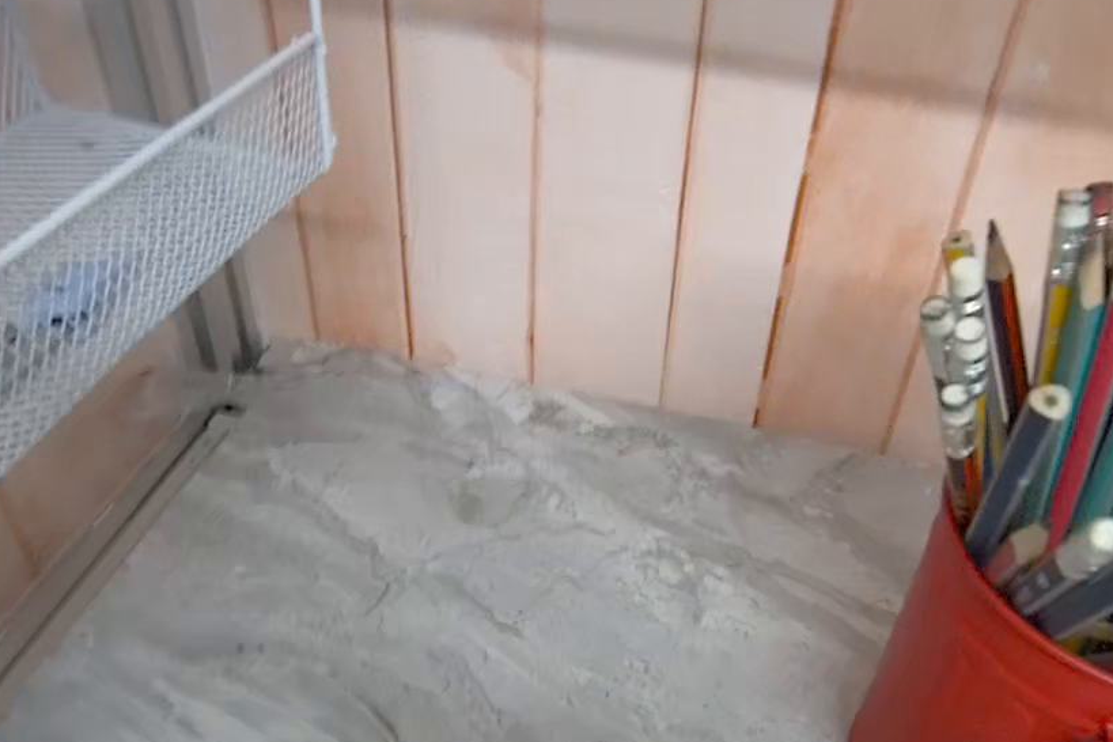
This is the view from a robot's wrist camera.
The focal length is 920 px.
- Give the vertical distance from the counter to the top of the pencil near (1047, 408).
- It reaches 17.8 cm.
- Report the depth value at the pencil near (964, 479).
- Maybe 21.7 cm.
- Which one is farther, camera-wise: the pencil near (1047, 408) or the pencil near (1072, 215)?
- My answer is the pencil near (1072, 215).
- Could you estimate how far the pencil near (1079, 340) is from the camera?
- The pencil near (1079, 340) sits about 21.5 cm away.
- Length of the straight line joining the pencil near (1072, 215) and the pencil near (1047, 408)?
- Somewhere around 6.0 cm.
